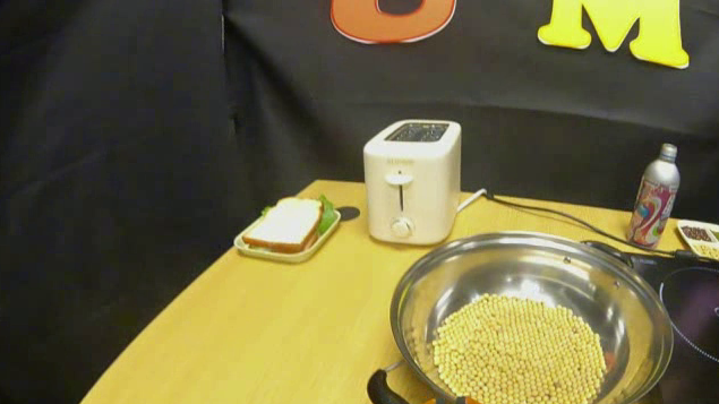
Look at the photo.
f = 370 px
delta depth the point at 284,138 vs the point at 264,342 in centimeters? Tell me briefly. 48 centimetres farther.
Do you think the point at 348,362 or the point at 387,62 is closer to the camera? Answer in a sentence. The point at 348,362 is nearer the lens.
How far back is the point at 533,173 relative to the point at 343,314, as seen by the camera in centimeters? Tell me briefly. Around 32 centimetres deeper.
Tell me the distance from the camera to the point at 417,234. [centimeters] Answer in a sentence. The camera is 50 centimetres from the point at 417,234.
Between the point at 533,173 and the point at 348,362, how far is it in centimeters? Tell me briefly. About 60 centimetres, straight-line.
